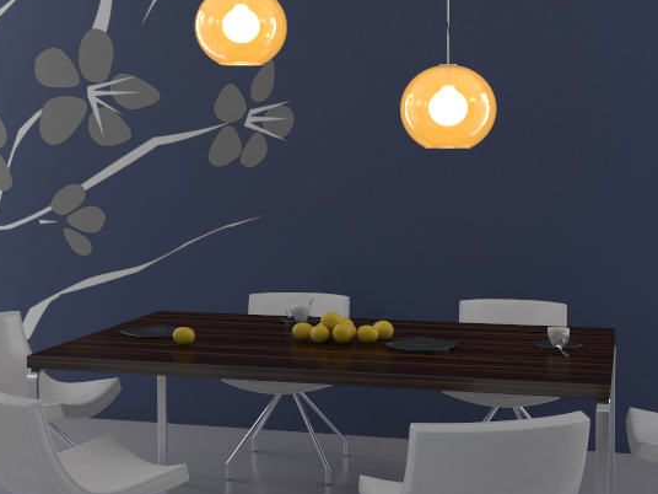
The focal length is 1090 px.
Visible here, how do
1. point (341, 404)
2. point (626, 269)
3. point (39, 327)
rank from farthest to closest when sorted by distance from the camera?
point (39, 327) → point (341, 404) → point (626, 269)

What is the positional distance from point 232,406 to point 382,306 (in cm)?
102

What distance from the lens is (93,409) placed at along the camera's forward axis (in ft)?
15.1

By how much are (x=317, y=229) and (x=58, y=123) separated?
1629 millimetres

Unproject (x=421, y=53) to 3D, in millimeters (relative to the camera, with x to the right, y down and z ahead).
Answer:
(479, -1000, 5579)

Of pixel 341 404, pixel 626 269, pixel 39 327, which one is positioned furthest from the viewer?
pixel 39 327

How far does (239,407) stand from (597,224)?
216 cm

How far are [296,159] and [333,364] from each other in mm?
2224

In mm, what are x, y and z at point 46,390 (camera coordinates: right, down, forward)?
(-1237, 623, 4828)

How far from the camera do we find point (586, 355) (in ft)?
12.8

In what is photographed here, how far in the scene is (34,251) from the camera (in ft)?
20.6

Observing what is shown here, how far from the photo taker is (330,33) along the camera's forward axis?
18.7 ft

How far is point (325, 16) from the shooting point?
18.7ft

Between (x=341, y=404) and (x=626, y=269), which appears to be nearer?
(x=626, y=269)

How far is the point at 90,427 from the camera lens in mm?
6079

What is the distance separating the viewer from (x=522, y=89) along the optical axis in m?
5.45

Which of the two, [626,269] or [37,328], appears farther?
[37,328]

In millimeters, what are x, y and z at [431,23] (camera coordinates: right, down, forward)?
(528, -1147, 5549)

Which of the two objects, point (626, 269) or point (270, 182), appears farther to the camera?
point (270, 182)

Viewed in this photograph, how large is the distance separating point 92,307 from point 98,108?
1.12 meters

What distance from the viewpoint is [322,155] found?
5.77 meters

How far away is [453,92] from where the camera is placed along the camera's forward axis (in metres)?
3.87

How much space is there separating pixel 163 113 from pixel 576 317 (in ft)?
8.10
